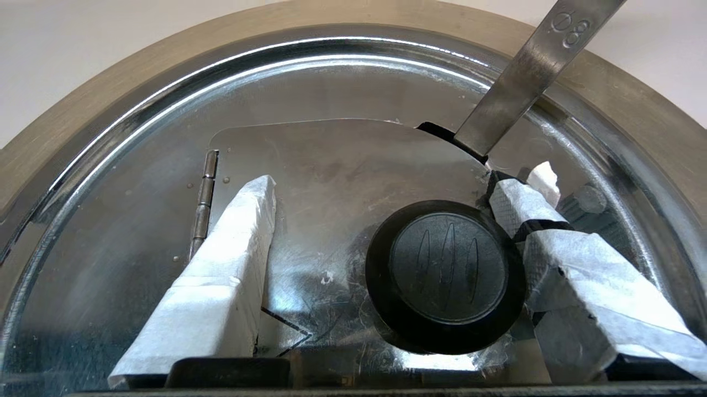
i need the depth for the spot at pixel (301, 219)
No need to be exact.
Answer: 117 millimetres.
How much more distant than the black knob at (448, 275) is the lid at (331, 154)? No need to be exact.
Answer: 39 millimetres.
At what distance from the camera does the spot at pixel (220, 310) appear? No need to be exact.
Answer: 70 millimetres.
